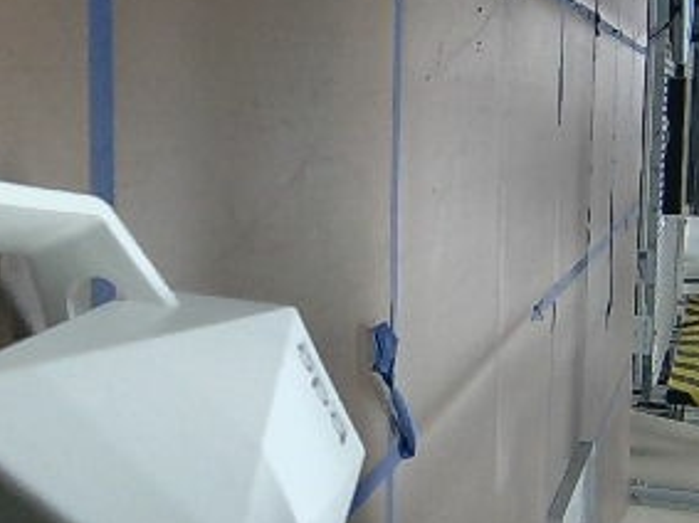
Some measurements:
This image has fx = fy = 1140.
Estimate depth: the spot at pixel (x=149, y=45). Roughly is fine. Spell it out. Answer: twenty-seven centimetres
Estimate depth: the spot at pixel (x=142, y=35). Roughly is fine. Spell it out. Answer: twenty-six centimetres
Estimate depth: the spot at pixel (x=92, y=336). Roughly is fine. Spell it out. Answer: seventeen centimetres
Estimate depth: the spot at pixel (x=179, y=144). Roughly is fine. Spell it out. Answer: twenty-eight centimetres
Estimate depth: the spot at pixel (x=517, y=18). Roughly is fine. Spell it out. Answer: seventy-three centimetres
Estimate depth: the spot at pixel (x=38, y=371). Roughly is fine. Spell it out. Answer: fifteen centimetres
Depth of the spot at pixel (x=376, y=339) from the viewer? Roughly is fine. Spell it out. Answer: forty-six centimetres
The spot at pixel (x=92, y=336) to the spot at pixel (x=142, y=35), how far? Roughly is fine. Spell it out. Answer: eleven centimetres
